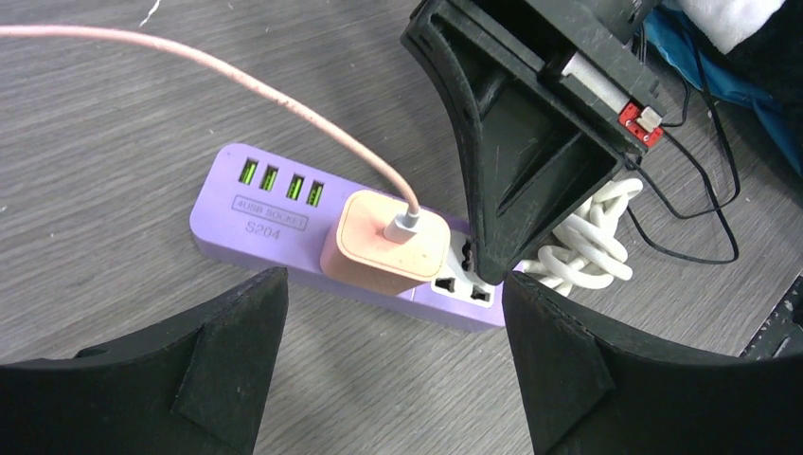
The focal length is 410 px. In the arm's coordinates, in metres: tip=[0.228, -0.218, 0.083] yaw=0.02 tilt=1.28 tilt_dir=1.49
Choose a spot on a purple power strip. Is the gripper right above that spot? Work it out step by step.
Purple power strip: at (260, 229)
Going straight down, the gripper lands at: (394, 279)
Gap right in the image ≈ -0.049 m
Gap up in the image ≈ 0.028 m
Image right, in the arm's axes = (cos(yaw), sin(yaw)) = (cos(0.02), sin(0.02)) = (1.000, 0.020)
Image up, in the arm's axes = (-sin(yaw), cos(yaw)) = (-0.020, 1.000)
Move = gap right * image right + gap up * image up = -0.049 * (1.000, 0.020) + 0.028 * (-0.020, 1.000) = (-0.050, 0.027) m
New position = tip + move = (0.228, -0.218) + (-0.050, 0.027) = (0.178, -0.191) m
Distance to move = sqrt((-0.050)^2 + 0.027^2) = 0.057 m
Lined up (within 0.02 m)? 0.057 >= 0.02, so no
